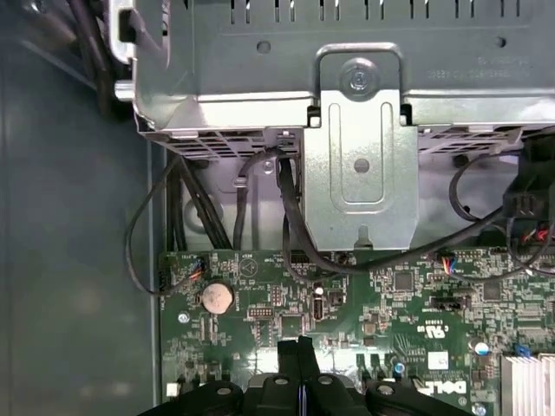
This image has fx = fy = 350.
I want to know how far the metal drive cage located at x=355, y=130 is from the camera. Roughly 145 mm from the viewpoint.
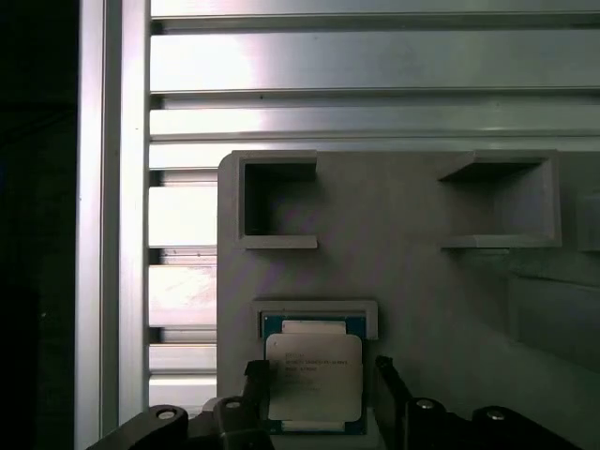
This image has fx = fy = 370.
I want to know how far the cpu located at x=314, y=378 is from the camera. Roughly 163 mm from the viewpoint.
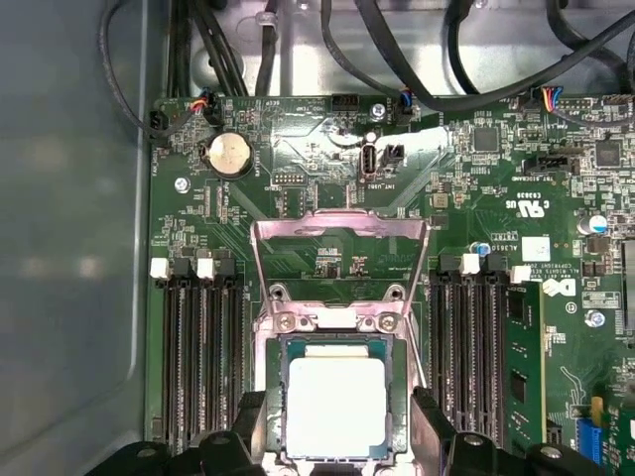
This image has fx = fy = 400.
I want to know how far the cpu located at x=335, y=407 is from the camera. Roughly 174 mm from the viewpoint.
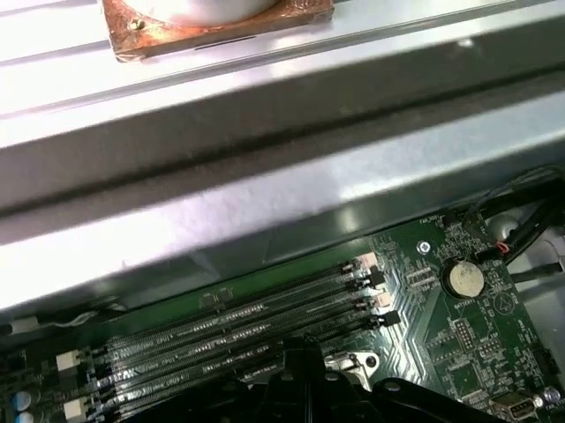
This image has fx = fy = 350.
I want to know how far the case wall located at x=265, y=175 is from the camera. Roughly 44 mm from the viewpoint.
